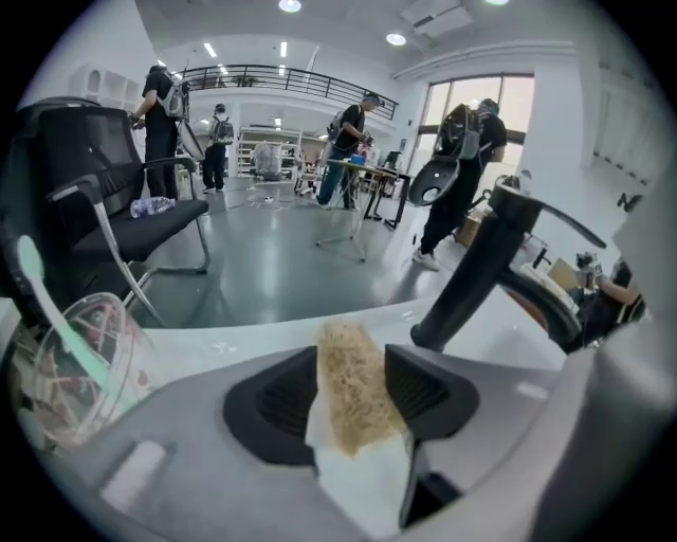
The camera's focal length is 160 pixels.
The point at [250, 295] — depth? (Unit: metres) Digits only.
0.76
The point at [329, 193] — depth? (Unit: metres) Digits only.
2.29
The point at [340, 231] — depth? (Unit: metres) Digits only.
1.70
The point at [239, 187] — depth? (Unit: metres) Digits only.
2.76
